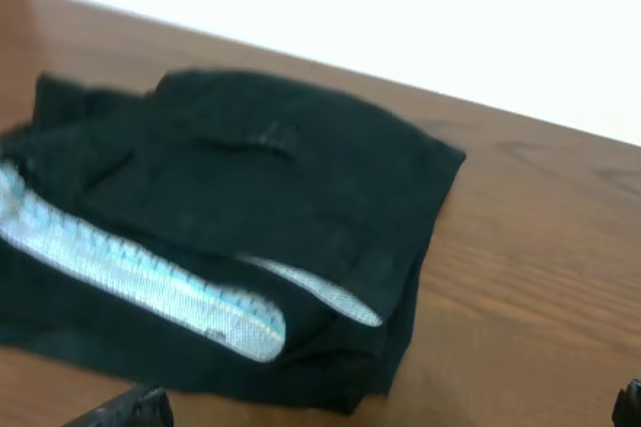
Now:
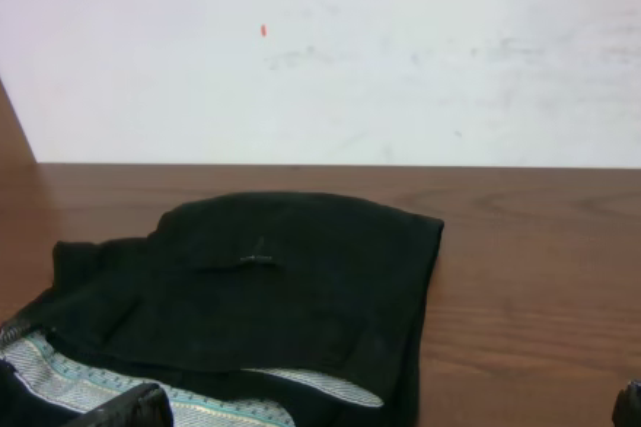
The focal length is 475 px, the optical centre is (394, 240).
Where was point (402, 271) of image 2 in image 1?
[418, 194]
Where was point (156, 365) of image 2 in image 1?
[140, 229]
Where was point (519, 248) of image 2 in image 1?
[534, 201]
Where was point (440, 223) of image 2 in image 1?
[463, 156]
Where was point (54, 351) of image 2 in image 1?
[26, 187]
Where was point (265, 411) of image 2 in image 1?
[251, 303]
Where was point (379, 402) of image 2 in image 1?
[376, 322]
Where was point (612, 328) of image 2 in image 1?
[613, 302]
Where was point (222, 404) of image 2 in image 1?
[205, 285]
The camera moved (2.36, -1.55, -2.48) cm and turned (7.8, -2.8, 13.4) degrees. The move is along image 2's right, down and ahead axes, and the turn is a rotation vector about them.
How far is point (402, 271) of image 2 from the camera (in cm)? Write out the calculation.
Same point in image 1: (418, 194)
Lens distortion: small
Without the rotation = (418, 194) rotated by (-7.8, 2.8, -13.4) degrees = (437, 251)
Shift in x = 437 − 402 = 35 px
Pixels from centre = 437 − 394 = 43 px
Depth = (focal length × move right − pixels from centre × move ahead) / shift = (475 × 2.36 − 43 × (-2.48)) / 35 = (1121 − (-106.64)) / 35 = 1227.64 / 35 = 35.1 cm
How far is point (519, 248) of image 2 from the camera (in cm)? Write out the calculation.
Same point in image 1: (534, 201)
Lens distortion: small
Without the rotation = (534, 201) rotated by (-7.8, 2.8, -13.4) degrees = (553, 231)
Shift in x = 553 − 519 = 34 px
Pixels from centre = 553 − 394 = 159 px
Depth = (focal length × move right − pixels from centre × move ahead) / shift = (475 × 2.36 − 159 × (-2.48)) / 34 = (1121 − (-394.32)) / 34 = 1515.32 / 34 = 44.6 cm
